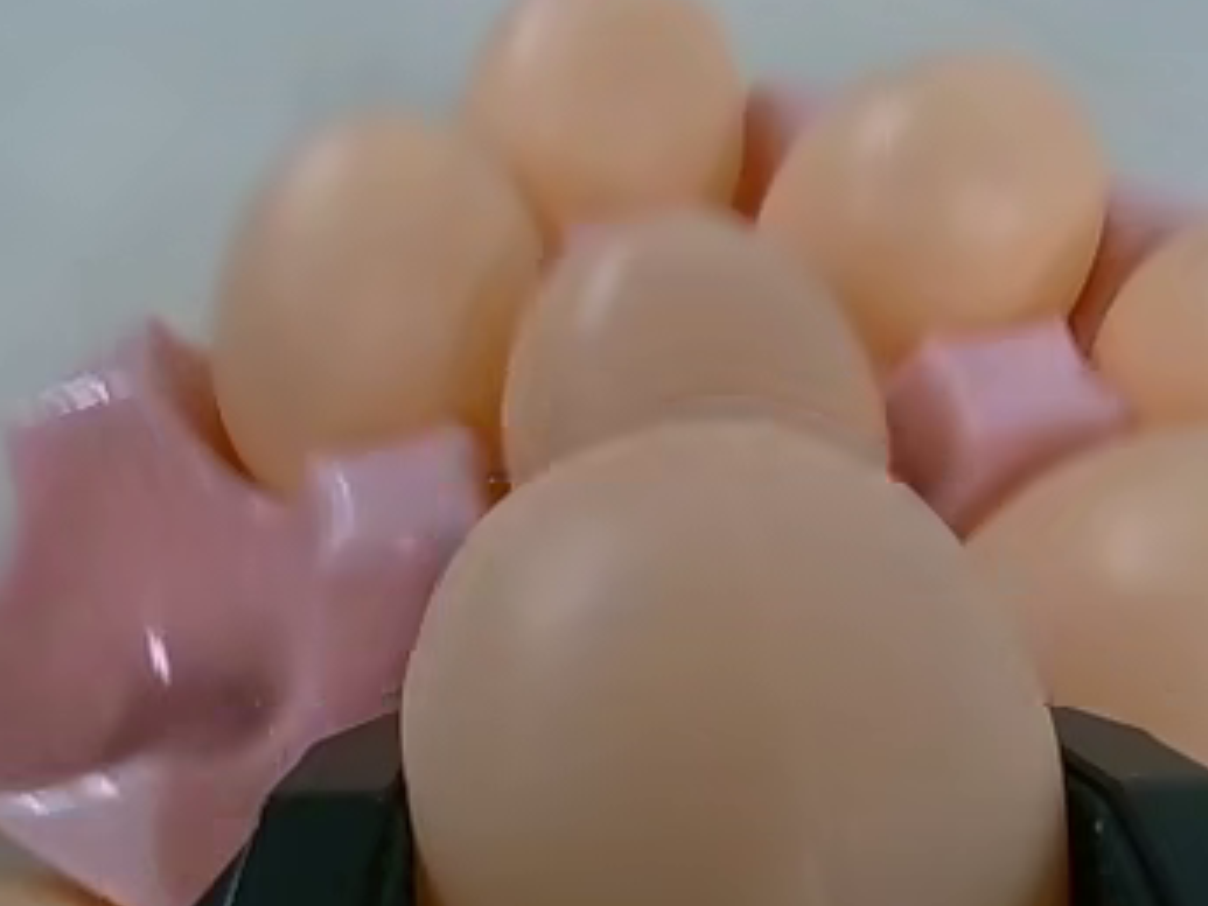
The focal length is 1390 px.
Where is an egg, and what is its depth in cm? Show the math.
Location: (737, 746)
Opposite edges: (429, 879), (1064, 821)
Apparent size = √((1064 - 429)² + (879 - 821)²) = 638 px
Real size ≈ 3.5 cm
Depth = focal length · real size / apparent size = 1390 · 3.5 / 638 = 7.6 cm
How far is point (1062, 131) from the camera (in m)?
0.16
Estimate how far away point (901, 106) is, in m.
0.16
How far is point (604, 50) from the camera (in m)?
0.17
